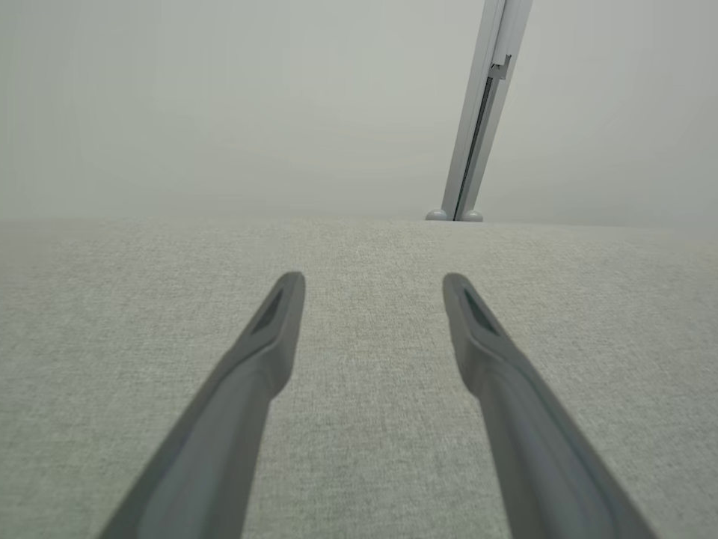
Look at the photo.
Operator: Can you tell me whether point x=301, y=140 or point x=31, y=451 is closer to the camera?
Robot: Point x=31, y=451
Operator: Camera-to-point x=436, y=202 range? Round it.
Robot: 66 cm
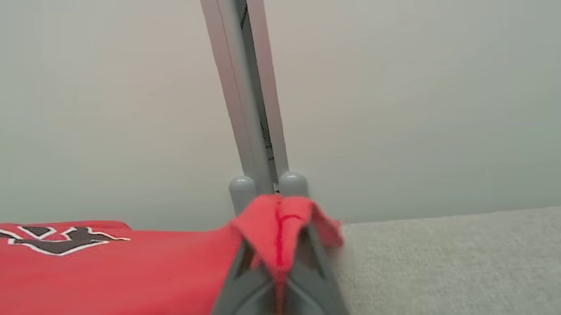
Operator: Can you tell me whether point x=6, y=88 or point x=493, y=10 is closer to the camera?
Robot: Point x=493, y=10
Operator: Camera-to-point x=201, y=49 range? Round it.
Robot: 47 cm
